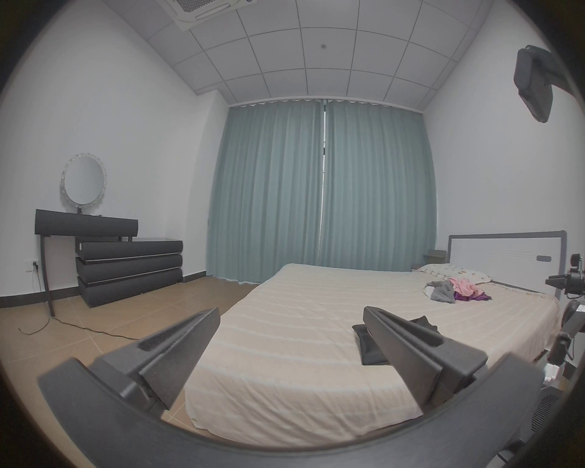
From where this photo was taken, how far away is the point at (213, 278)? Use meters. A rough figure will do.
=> 2.22 m.
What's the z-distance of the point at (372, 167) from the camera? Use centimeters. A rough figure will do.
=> 190 cm.
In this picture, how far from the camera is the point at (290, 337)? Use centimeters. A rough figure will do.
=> 42 cm.
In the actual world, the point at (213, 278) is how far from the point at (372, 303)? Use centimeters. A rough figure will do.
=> 223 cm.
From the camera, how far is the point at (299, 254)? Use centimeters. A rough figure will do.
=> 204 cm.
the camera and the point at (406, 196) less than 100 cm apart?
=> Nope.
